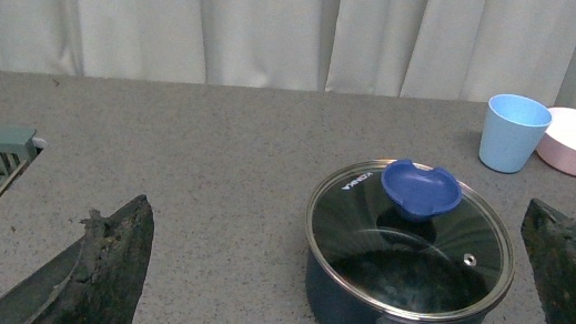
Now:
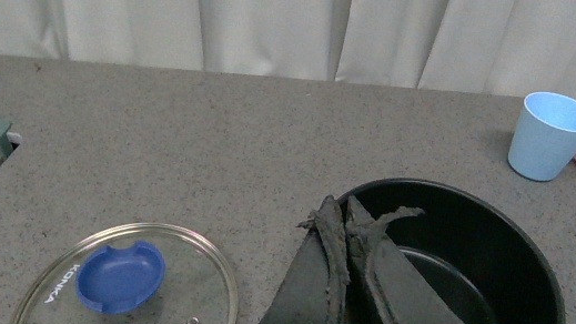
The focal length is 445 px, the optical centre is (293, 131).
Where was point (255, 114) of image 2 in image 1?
[253, 120]
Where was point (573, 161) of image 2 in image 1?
[535, 154]
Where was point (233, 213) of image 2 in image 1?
[235, 202]
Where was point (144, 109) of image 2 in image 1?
[154, 117]
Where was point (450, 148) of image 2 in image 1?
[427, 146]
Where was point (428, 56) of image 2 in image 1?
[408, 66]
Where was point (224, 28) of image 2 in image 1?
[224, 45]
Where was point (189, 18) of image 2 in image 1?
[193, 36]
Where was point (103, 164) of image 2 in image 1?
[119, 163]
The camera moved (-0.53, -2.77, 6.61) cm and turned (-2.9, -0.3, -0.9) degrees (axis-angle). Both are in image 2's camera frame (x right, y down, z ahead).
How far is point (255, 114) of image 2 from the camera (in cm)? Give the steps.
Match in image 1: (253, 120)
Lens distortion: small
Without the rotation = (253, 120) rotated by (2.9, 0.3, 0.9) degrees = (256, 97)
Shift in y = 97 - 114 = -17 px
Pixels from centre = 97 - 131 = -34 px
Depth = (focal length × move down - pixels from centre × move ahead) / shift = (445 × (-2.77) - (-34) × 6.61) / (-17) = (-1232.65 - (-224.74)) / (-17) = -1007.91 / (-17) = 59.3 cm
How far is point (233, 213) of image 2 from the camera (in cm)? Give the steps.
Match in image 1: (235, 202)
Lens distortion: small
Without the rotation = (235, 202) rotated by (2.9, 0.3, 0.9) degrees = (237, 178)
Shift in y = 178 - 213 = -35 px
Pixels from centre = 178 - 131 = 47 px
Depth = (focal length × move down - pixels from centre × move ahead) / shift = (445 × (-2.77) - 47 × 6.61) / (-35) = (-1232.65 - 310.67) / (-35) = -1543.32 / (-35) = 44.1 cm
